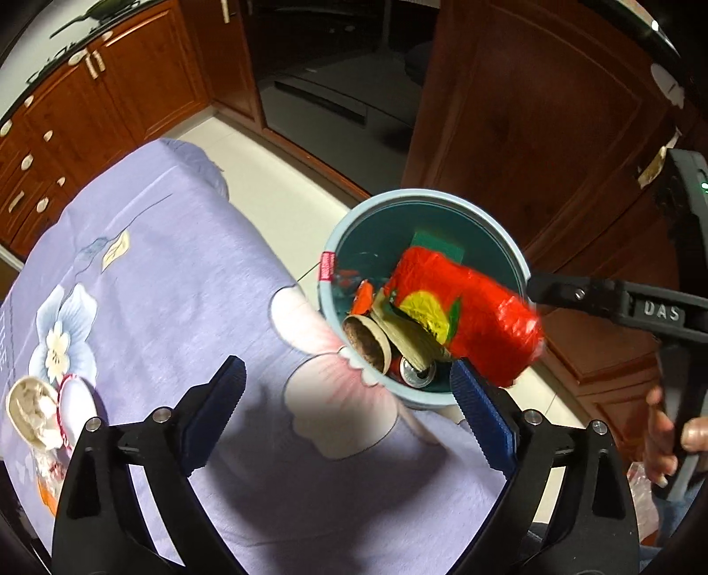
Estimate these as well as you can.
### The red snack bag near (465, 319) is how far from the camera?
Depth: 0.241 meters.

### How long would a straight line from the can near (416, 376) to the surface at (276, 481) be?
Looks like 0.243 meters.

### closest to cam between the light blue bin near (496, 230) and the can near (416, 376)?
Closer: the light blue bin

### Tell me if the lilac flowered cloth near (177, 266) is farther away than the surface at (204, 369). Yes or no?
yes

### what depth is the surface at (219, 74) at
Maybe 0.748 meters.

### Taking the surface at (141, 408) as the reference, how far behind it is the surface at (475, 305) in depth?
by 0.089 meters

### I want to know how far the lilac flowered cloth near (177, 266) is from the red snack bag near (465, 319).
~0.260 meters

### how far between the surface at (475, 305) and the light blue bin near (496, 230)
Somewhere around 0.112 meters.

